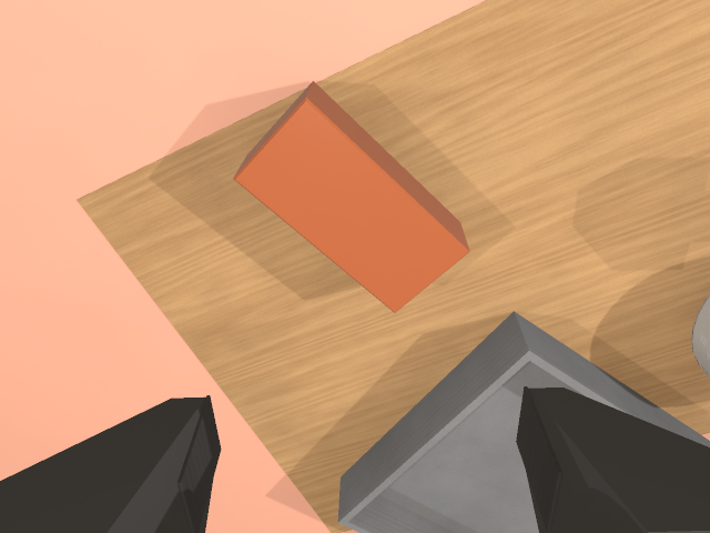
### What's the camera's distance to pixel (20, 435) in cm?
31.0 centimetres

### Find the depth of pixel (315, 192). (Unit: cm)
20.2 centimetres

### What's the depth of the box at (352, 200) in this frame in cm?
20.3 centimetres

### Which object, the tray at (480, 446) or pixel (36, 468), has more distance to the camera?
the tray at (480, 446)

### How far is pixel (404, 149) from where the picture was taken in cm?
22.2 centimetres

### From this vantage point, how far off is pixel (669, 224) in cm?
23.5 centimetres

